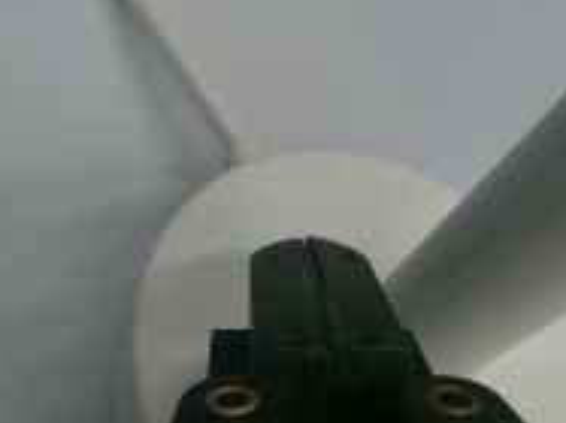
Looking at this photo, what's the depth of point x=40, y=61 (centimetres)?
17.8 cm
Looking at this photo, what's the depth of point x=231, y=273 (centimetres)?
12.5 cm
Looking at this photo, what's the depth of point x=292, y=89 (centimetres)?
20.6 cm
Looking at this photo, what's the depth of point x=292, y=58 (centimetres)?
21.3 cm
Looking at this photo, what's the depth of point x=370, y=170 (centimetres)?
15.2 cm
